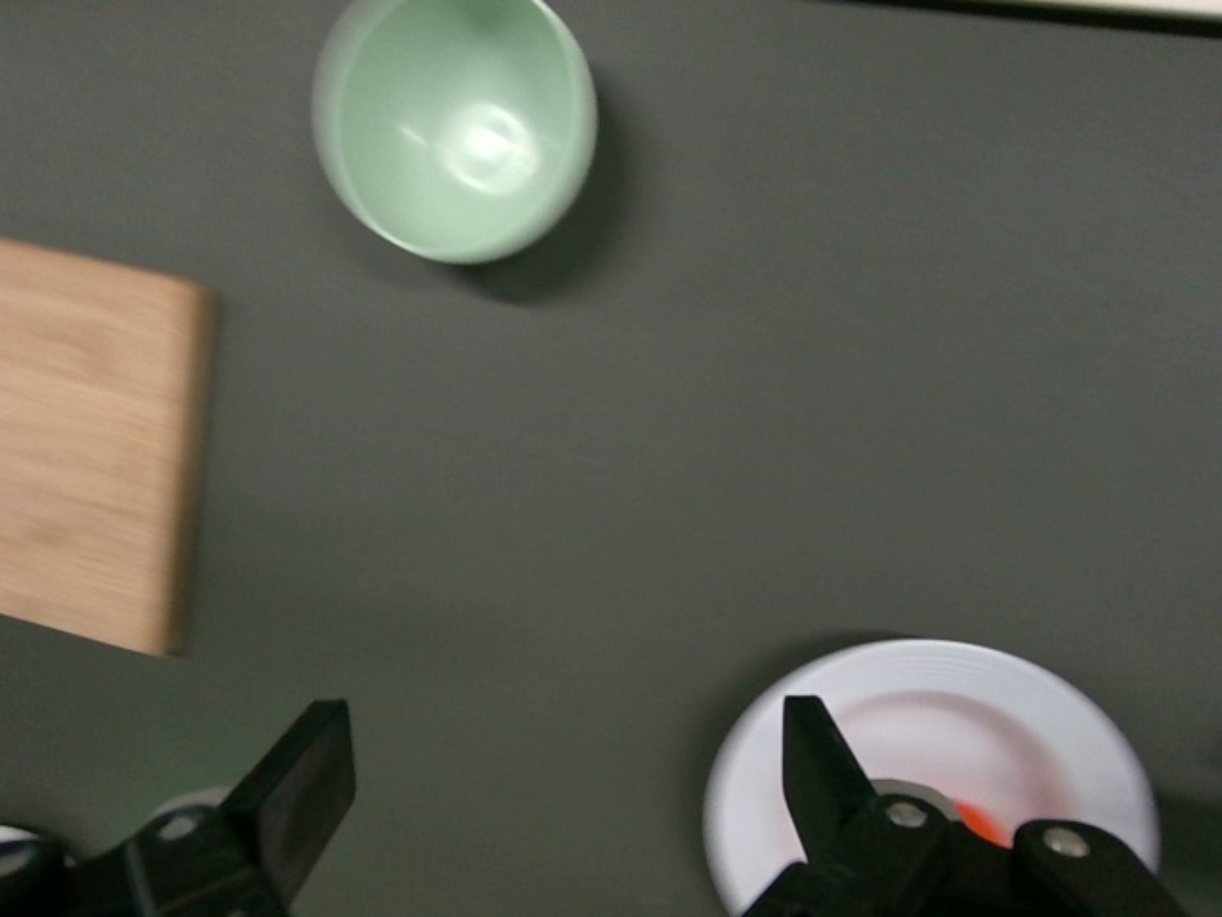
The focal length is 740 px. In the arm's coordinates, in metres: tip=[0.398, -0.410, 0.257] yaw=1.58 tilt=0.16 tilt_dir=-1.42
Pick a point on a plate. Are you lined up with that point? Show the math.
Plate: at (969, 721)
Going straight down, the gripper lands at: (673, 524)
Error right in the picture ≈ 0.160 m
Error up in the picture ≈ -0.102 m
Picture right, in the arm's axes = (cos(yaw), sin(yaw)) = (cos(1.58), sin(1.58)) = (-0.009, 1.000)
Picture up, in the arm's axes = (-sin(yaw), cos(yaw)) = (-1.000, -0.009)
Move = error right · picture right + error up · picture up = 0.160 · (-0.009, 1.000) + (-0.102) · (-1.000, -0.009) = (0.101, 0.161) m
Target = tip + move = (0.398, -0.410) + (0.101, 0.161) = (0.499, -0.249) m
Length of the move = √(0.101² + 0.161²) = 0.190 m
Lined up (within 0.02 m)? 0.190 ≥ 0.02, so no
